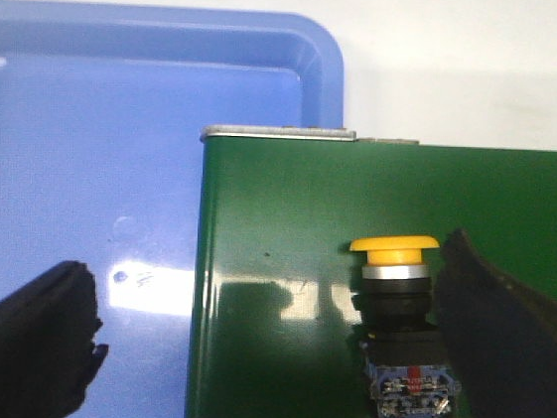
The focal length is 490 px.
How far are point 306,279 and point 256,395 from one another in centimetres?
5.6

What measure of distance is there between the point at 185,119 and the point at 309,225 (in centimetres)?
12.5

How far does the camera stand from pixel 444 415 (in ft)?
0.682

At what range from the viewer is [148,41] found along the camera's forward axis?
0.301 meters

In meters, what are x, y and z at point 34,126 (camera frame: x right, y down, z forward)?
(-0.159, -0.054, 0.312)

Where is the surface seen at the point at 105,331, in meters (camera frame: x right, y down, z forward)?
(-0.102, 0.072, 0.292)

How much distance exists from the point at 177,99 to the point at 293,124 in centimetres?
7.8

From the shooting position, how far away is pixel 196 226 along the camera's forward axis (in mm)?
304

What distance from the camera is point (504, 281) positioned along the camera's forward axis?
0.084m

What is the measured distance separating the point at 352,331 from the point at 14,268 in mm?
207

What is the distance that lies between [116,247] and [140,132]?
75 millimetres

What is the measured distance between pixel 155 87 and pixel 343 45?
13.0cm

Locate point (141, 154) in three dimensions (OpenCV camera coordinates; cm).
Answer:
(-8.8, -3.5, 31.1)

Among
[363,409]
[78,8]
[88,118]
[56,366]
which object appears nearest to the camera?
[56,366]

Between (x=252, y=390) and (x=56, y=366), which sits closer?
(x=56, y=366)

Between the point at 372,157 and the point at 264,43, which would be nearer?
the point at 372,157

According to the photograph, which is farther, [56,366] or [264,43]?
[264,43]

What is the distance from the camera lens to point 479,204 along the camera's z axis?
0.244m

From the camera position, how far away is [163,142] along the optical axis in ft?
1.024

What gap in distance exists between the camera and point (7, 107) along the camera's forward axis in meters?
0.314

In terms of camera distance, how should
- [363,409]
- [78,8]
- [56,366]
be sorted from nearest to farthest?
1. [56,366]
2. [363,409]
3. [78,8]

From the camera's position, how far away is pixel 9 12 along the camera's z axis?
11.39 inches

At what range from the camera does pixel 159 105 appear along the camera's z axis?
315mm
